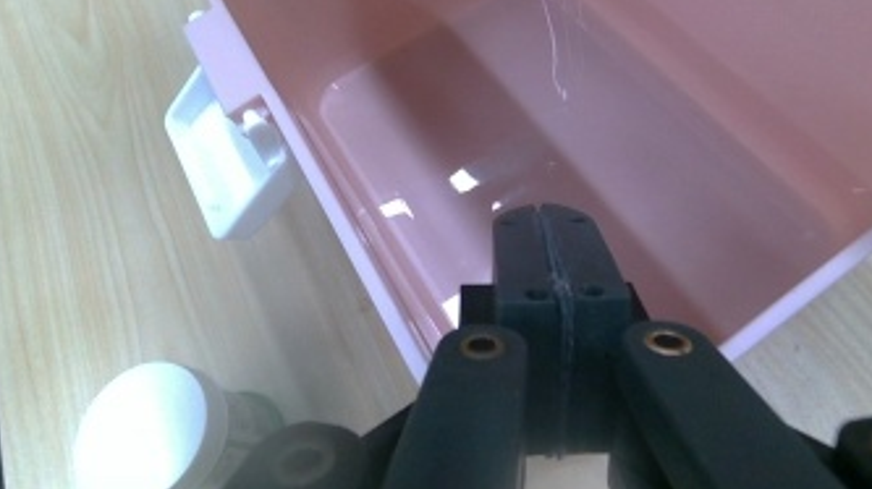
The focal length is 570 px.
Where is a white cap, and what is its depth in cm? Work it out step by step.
Location: (153, 435)
Edges: (77, 435), (226, 435)
Size in pixels = 226 - 77 = 149 px
True size ≈ 4.2 cm
Distance = focal length * true size / size in pixels = 570 * 4.2 / 149 = 16.1 cm
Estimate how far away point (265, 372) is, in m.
0.223
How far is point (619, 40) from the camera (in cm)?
27.0
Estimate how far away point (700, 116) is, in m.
0.247
